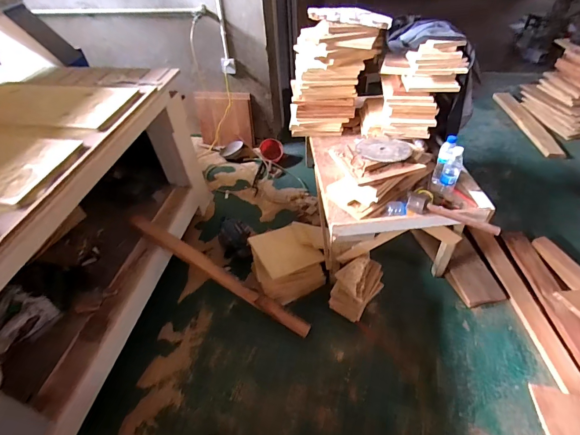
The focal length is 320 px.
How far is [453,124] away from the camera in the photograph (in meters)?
1.496

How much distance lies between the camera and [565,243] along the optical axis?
1.815m

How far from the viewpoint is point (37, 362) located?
108.9 cm

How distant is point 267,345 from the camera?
1.409m

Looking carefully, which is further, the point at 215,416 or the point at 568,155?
the point at 568,155

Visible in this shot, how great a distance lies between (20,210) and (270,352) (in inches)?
40.29

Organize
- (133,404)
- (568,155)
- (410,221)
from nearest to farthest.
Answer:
(410,221), (133,404), (568,155)

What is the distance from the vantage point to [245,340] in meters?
1.419

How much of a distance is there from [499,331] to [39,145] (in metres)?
1.904

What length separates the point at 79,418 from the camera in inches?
43.35

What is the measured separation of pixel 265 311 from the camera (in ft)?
4.559

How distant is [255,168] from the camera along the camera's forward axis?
87.07 inches

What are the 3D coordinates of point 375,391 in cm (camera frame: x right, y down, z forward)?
(33.3, 67.9, 125.4)

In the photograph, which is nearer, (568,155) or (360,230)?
(360,230)

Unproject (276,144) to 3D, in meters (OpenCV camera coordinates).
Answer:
(-0.097, -0.511, 2.263)

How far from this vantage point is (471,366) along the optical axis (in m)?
1.310

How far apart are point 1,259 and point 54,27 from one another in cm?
206.5

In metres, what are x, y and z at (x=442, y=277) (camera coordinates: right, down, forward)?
(0.748, 0.296, 1.576)

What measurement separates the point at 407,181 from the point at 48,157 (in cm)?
132.4

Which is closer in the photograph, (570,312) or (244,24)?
(570,312)

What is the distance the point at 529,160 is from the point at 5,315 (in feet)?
9.400

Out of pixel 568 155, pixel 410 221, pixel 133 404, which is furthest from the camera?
pixel 568 155

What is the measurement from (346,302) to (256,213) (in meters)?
0.822
